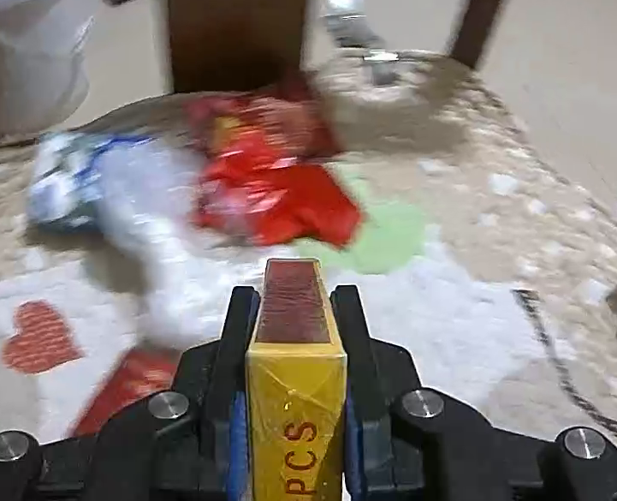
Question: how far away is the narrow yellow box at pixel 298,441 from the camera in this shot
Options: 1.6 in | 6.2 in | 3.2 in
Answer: 3.2 in

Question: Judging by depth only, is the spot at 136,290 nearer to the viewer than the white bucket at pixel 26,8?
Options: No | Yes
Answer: Yes

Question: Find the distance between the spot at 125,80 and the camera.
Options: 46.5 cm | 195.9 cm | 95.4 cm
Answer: 95.4 cm

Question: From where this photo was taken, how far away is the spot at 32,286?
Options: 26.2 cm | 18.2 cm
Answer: 26.2 cm

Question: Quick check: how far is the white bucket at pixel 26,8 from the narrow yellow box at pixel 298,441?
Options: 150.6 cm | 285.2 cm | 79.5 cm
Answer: 79.5 cm

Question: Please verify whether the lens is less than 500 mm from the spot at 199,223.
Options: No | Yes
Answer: Yes

